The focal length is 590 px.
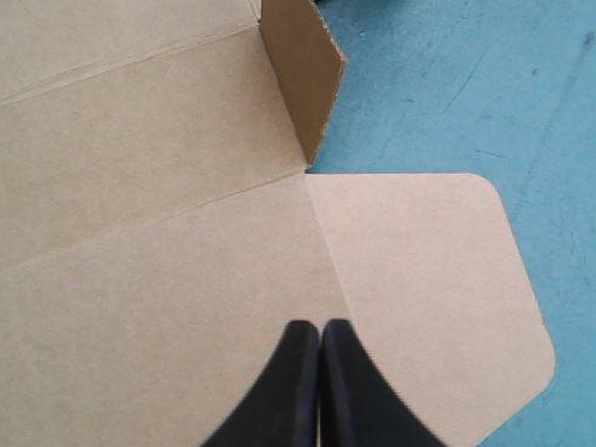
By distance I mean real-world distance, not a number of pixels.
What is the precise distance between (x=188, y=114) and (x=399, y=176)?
12.5cm

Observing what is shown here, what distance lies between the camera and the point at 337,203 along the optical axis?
0.33 meters

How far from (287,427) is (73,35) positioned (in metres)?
0.32

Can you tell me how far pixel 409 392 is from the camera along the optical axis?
320mm

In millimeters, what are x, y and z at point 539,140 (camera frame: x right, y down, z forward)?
(138, -47, 336)

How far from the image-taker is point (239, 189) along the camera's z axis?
0.33 metres

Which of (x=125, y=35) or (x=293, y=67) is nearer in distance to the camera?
(x=293, y=67)

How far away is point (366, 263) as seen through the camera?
0.33 metres

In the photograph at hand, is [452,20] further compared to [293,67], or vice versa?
[452,20]

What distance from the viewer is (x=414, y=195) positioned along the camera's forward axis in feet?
1.09

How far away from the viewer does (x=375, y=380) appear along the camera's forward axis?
94mm

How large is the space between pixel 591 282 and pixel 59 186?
298 mm

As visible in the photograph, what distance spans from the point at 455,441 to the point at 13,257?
256 mm

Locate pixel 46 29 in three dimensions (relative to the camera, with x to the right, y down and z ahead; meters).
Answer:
(-0.144, -0.111, 0.342)

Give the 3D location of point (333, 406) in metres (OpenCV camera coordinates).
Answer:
(0.005, 0.027, 0.090)

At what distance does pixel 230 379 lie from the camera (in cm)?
31.9

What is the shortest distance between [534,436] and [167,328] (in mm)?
204

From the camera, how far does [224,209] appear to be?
0.33 m

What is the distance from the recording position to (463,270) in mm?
327

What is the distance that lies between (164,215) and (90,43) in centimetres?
10.9
